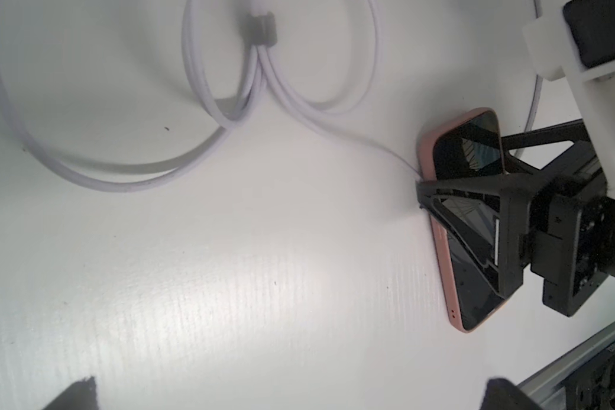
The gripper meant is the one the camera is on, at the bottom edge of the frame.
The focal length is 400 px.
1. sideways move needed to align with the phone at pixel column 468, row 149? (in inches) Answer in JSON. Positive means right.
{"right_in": 5.1}
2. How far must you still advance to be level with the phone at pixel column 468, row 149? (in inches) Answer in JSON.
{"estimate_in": 7.7}
